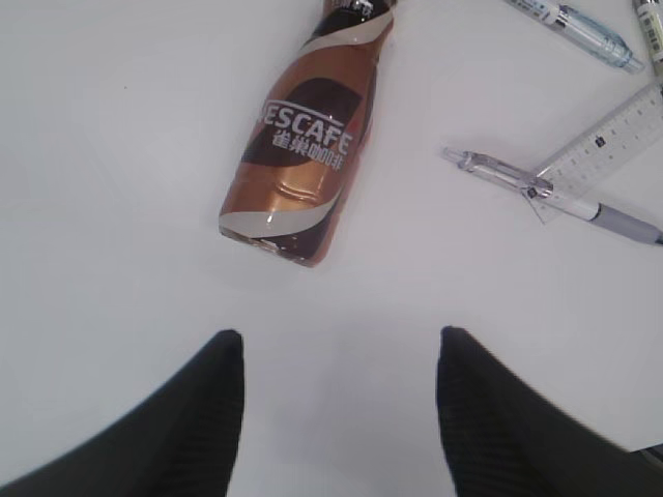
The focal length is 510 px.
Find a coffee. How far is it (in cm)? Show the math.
Pixel: (306, 155)
Opposite edges: (264, 102), (366, 139)
Span in the image = sqrt((366 - 264)^2 + (139 - 102)^2) = 109 px
True span: about 5.3 cm
Depth = focal length * true span / span in the image = 510 * 5.3 / 109 = 24.8 cm
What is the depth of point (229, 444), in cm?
10.6
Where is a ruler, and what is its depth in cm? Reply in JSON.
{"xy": [611, 129], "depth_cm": 29.7}
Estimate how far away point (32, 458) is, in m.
0.28
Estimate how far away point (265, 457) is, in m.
0.29
